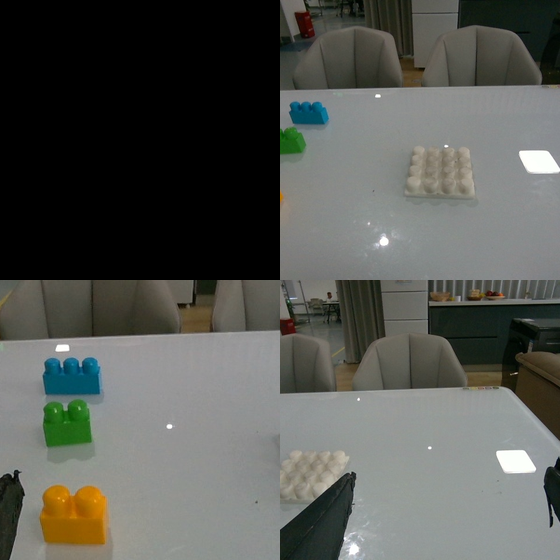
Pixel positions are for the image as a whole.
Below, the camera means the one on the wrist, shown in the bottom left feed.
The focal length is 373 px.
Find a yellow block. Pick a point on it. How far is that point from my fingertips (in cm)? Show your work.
Where the fingertips would meet: at (160, 468), depth ≈ 10.2 cm
Yellow block: at (73, 514), depth ≈ 36.7 cm
Forward = object depth - fingertip depth = 36.7 - 10.2 = 26.5 cm
Right of the fingertips ≈ -6.2 cm
Down from the fingertips ≈ 10.3 cm
Distance = √(forward² + right² + down²) = √(26.5² + (-6.2)² + 10.3²) = 29.1 cm
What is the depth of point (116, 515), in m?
0.414
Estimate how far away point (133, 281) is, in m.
0.956
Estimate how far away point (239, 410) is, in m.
0.596
